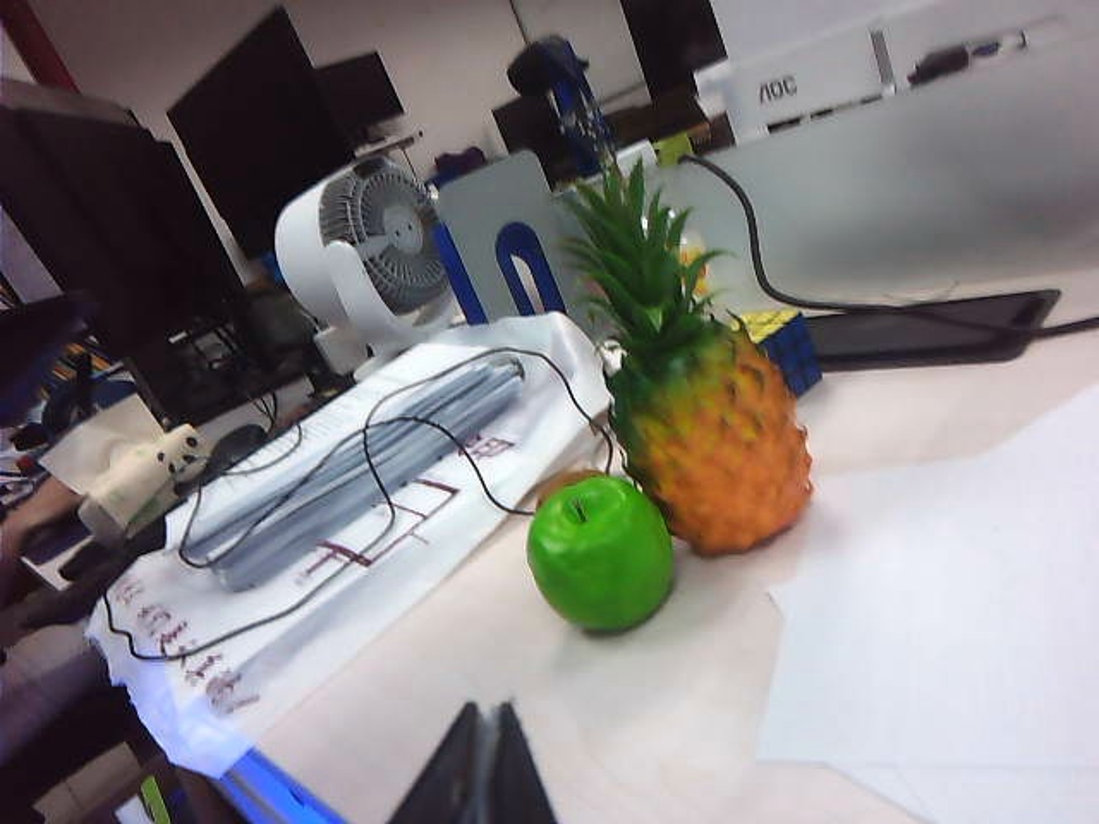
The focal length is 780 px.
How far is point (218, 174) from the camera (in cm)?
174.9
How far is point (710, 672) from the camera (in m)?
0.371
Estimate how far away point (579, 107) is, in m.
1.006
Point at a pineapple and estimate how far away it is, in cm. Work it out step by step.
Position in the image: (711, 438)
Opposite edges: (586, 186), (762, 539)
Size in pixels = √((762 − 586)² + (539 − 186)²) = 394 px
Physical size ≈ 21.3 cm
Depth = focal length × physical size / size in pixels = 780 × 21.3 / 394 = 42.2 cm
